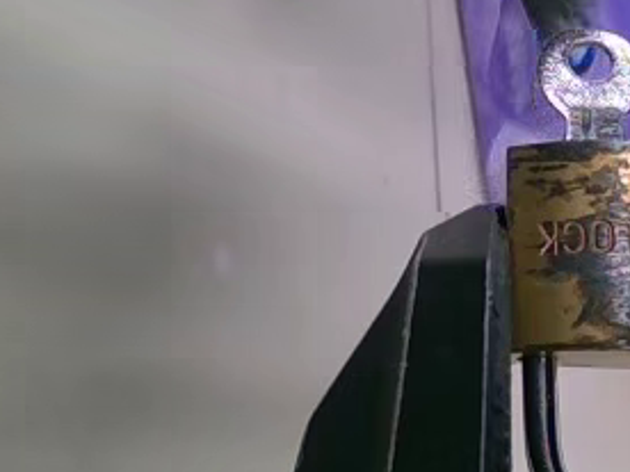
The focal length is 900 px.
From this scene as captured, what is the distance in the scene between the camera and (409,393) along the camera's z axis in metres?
0.068

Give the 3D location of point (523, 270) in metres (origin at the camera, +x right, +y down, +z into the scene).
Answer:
(0.022, 0.004, 0.092)

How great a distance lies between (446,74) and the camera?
0.338 metres

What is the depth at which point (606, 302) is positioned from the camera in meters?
0.087

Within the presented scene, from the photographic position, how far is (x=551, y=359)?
3.61 inches

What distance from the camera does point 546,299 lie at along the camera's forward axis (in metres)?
0.090

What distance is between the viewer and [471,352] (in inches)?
2.77

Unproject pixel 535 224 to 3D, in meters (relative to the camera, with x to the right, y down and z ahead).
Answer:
(0.023, -0.001, 0.092)

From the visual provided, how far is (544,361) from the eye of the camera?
0.301 ft

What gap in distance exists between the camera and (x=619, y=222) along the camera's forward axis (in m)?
0.089

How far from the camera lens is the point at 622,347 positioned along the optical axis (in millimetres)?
86

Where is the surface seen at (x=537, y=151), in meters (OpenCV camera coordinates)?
(0.024, -0.009, 0.095)

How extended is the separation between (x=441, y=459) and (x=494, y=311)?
1.8 centimetres
